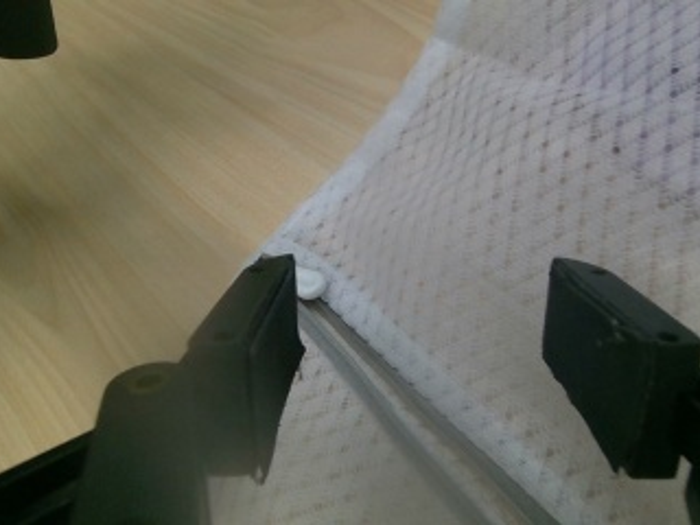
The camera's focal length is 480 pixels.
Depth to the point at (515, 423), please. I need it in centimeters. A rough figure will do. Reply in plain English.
Around 13 centimeters.

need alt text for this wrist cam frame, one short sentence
Black gripper fingers over a white mesh item on a light wood-grain surface.

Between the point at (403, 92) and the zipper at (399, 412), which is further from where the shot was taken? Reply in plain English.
The more distant is the point at (403, 92).

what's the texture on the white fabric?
It's a mesh with a grid of small holes in a diamond-like pattern.

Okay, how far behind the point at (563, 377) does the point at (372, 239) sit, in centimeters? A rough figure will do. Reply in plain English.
8 centimeters.

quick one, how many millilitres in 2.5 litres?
2500 mL

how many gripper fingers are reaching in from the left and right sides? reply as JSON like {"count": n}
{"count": 2}

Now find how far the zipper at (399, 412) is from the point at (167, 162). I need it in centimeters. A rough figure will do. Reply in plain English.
Roughly 16 centimeters.

